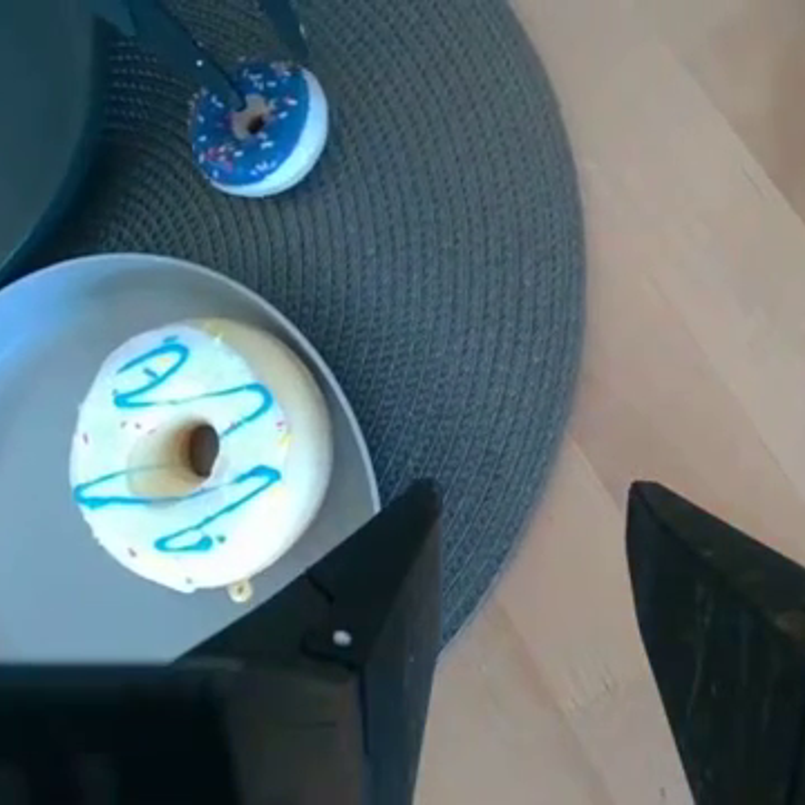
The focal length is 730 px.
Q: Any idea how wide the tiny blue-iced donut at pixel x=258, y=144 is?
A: Something like 46 mm.
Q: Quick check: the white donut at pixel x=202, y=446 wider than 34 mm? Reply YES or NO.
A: YES.
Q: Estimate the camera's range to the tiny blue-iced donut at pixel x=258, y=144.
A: It's about 241 mm away.
